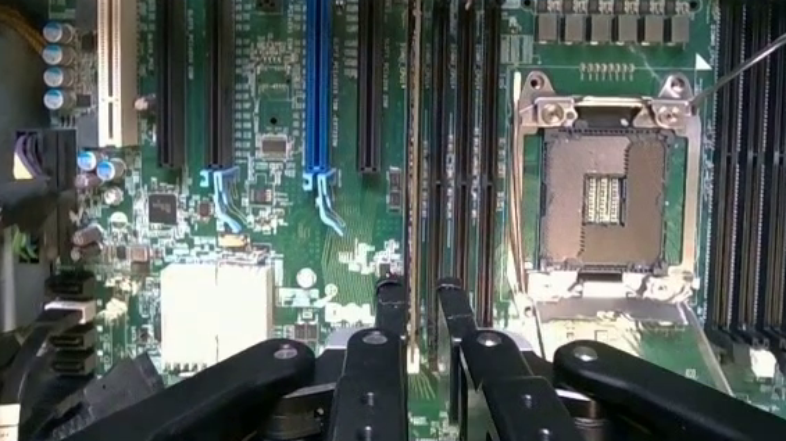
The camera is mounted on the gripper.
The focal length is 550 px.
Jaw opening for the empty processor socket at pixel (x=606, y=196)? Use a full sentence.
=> A gripper closing on the empty processor socket at pixel (x=606, y=196) needs an opening of about 4.8 centimetres.
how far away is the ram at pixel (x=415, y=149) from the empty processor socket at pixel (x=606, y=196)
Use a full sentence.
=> The distance of the empty processor socket at pixel (x=606, y=196) from the ram at pixel (x=415, y=149) is about 7.9 centimetres.
